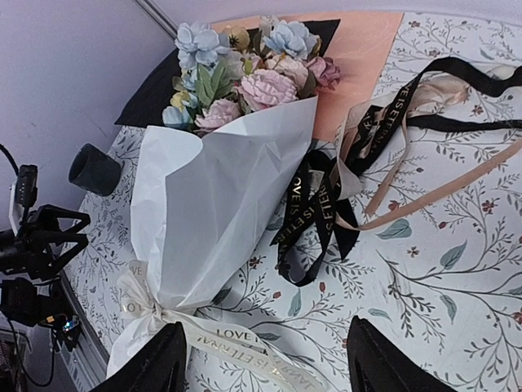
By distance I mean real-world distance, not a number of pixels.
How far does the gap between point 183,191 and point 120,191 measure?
0.37 meters

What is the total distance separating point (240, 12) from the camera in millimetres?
552

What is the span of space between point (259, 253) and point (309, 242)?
0.193ft

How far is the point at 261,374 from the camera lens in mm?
243

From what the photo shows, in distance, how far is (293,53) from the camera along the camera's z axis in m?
0.31

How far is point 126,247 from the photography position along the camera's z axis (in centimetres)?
43.2

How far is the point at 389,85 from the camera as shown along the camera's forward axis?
303 mm

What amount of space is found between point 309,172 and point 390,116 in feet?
0.37

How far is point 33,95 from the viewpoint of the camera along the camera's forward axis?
19.11 inches

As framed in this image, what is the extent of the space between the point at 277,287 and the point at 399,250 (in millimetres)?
128

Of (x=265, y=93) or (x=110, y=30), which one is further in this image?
(x=110, y=30)

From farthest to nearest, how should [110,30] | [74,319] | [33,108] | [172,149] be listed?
[110,30]
[33,108]
[74,319]
[172,149]

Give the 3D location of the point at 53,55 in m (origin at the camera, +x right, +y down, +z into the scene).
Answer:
(-0.513, -0.341, 0.489)

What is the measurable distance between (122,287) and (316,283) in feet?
0.68

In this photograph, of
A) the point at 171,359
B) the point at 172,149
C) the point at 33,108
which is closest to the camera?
the point at 171,359

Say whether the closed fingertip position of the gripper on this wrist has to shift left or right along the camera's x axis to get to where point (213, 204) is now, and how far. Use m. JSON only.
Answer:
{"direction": "left", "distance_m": 0.044}

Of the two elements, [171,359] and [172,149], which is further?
[172,149]

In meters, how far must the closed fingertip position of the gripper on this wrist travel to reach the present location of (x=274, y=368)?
0.19

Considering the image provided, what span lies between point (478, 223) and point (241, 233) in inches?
8.93

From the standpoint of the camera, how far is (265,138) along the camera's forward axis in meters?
0.27

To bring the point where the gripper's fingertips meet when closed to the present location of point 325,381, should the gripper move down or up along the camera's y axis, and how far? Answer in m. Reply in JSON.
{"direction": "down", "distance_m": 0.122}

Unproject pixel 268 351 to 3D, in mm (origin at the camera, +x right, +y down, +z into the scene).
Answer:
(6, 158, 250)

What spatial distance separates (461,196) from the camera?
218 millimetres

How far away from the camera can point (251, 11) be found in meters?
0.53

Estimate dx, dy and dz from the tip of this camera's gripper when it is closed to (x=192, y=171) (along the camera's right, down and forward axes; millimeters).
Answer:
(-58, -71, 125)

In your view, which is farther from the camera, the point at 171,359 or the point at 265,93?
the point at 265,93

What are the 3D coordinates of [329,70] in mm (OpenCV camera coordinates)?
(85, -155, 320)
